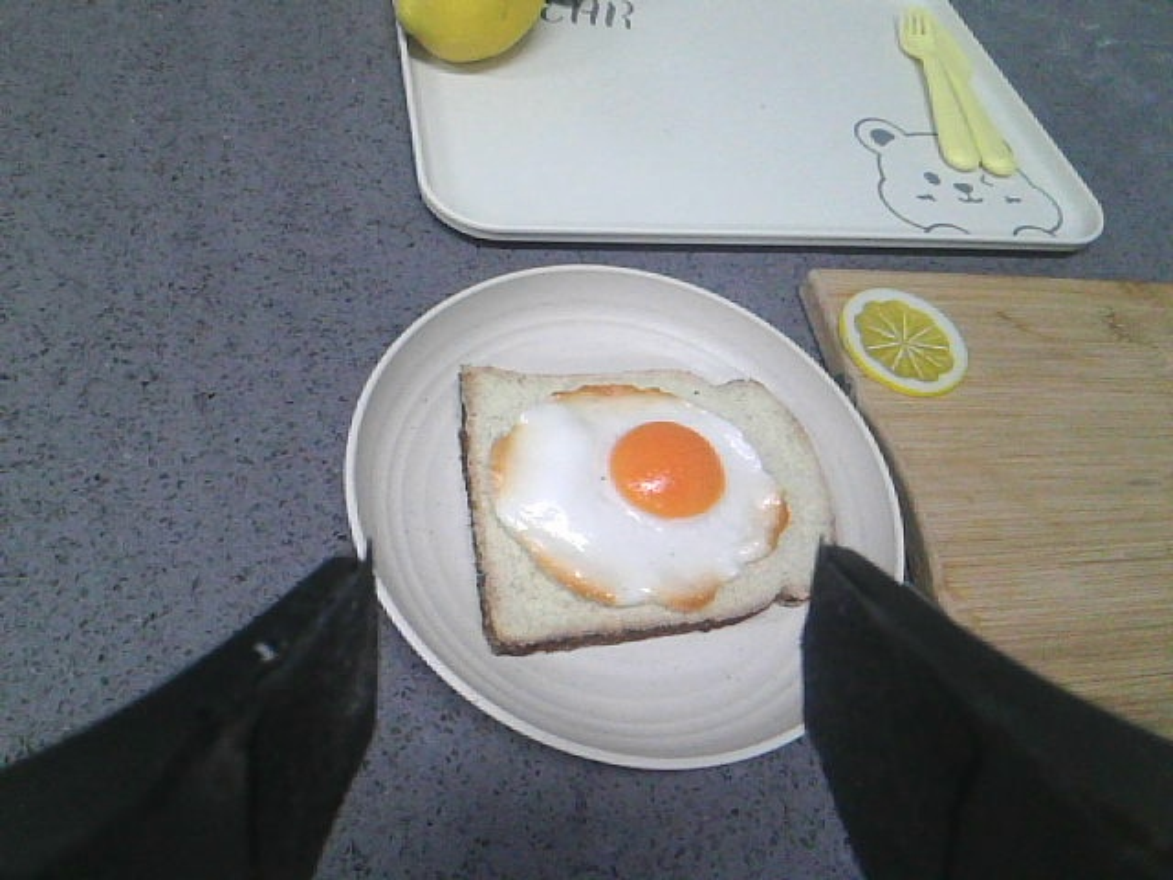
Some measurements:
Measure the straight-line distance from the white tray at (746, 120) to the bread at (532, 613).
33.1 centimeters

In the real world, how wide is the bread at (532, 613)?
13.3 centimeters

